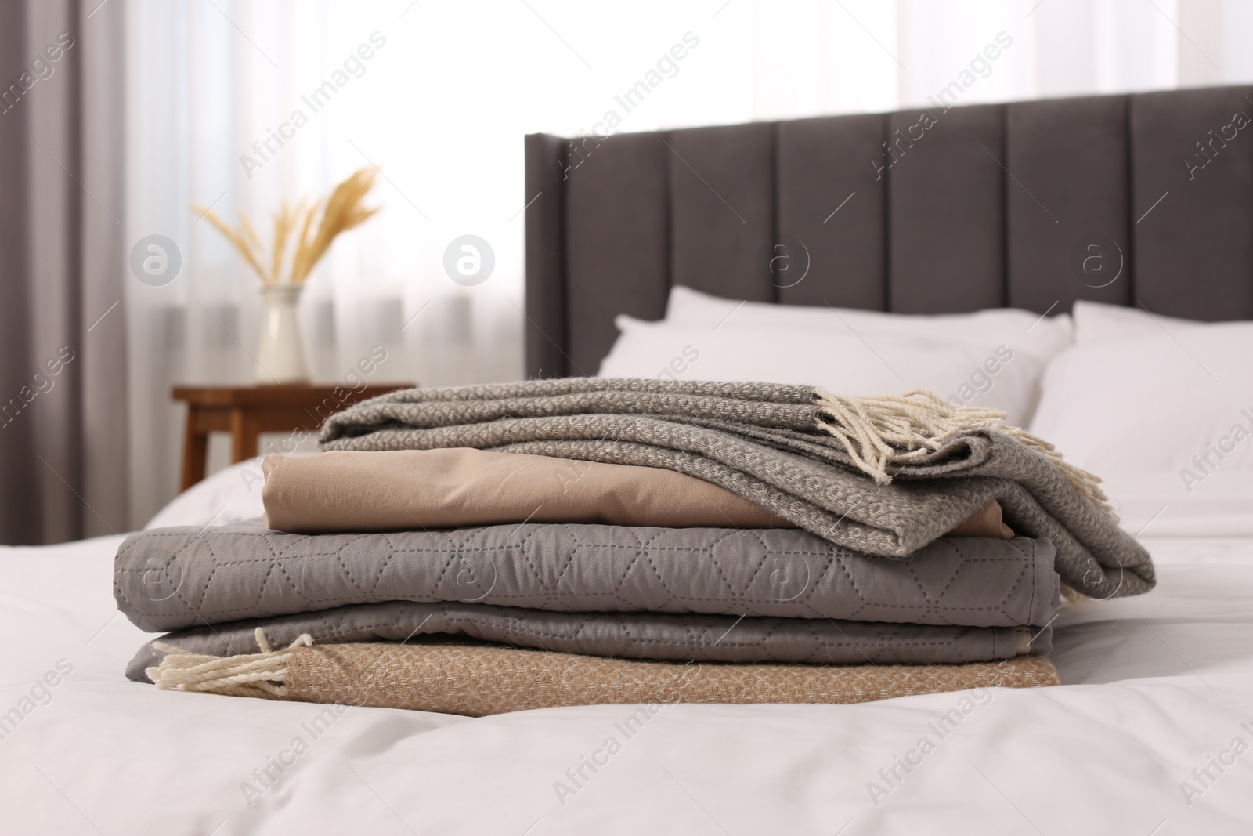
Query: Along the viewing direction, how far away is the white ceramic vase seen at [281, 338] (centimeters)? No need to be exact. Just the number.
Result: 245
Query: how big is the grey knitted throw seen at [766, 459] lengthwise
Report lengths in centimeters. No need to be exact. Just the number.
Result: 54
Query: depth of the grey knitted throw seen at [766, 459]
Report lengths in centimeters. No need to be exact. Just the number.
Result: 85
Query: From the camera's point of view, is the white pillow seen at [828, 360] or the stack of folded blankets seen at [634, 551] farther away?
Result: white pillow
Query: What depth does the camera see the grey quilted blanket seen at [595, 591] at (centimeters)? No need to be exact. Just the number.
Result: 85
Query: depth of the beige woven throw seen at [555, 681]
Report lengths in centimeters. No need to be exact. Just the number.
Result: 84
